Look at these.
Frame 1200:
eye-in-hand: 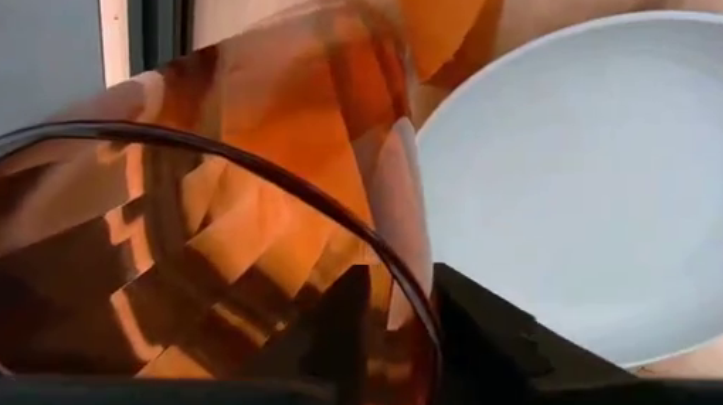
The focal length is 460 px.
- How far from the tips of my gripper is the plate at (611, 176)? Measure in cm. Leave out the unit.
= 15.7
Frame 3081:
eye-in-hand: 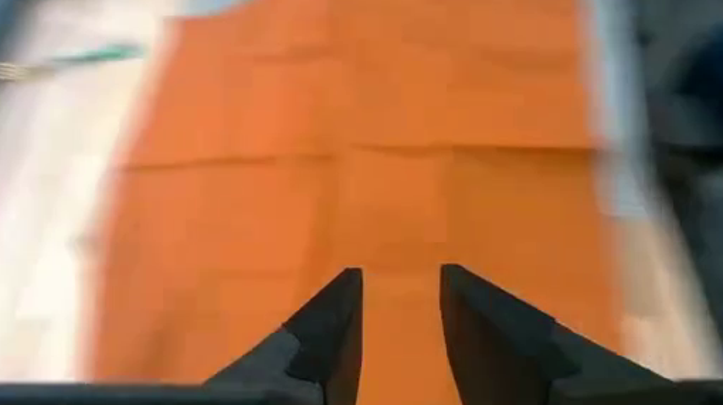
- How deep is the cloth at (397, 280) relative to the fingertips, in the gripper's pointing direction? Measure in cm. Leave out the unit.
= 21.8
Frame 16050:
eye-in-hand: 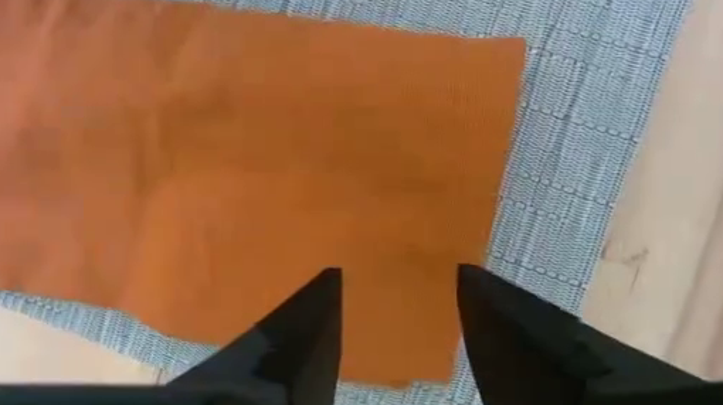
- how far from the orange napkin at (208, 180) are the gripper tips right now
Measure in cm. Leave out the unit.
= 10.4
